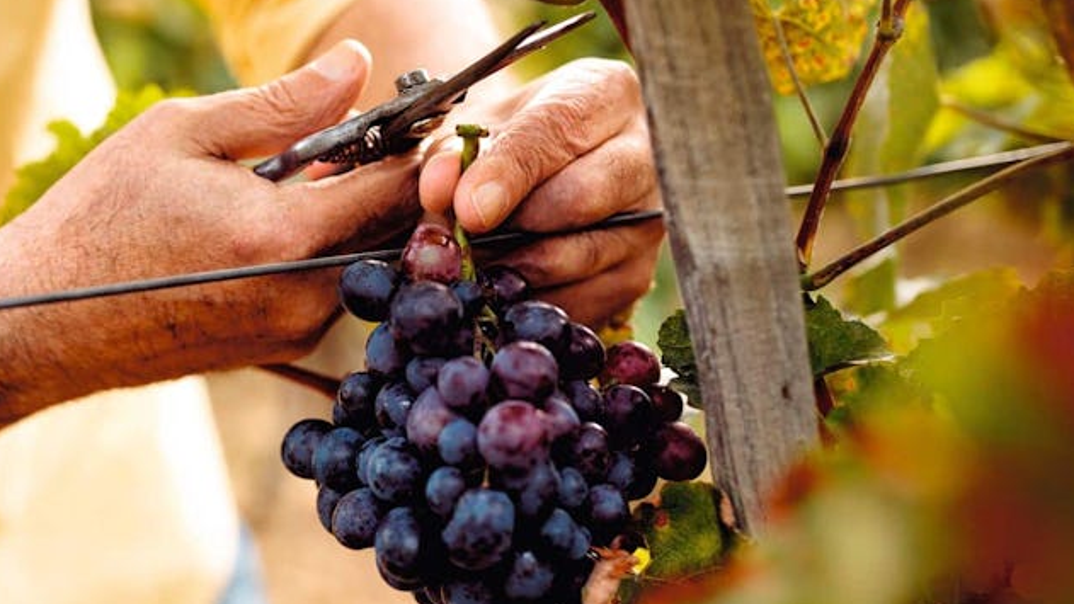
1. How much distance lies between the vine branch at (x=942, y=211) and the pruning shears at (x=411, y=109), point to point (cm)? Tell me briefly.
~16.8 cm
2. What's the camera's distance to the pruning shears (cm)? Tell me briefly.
About 62.9 cm from the camera.
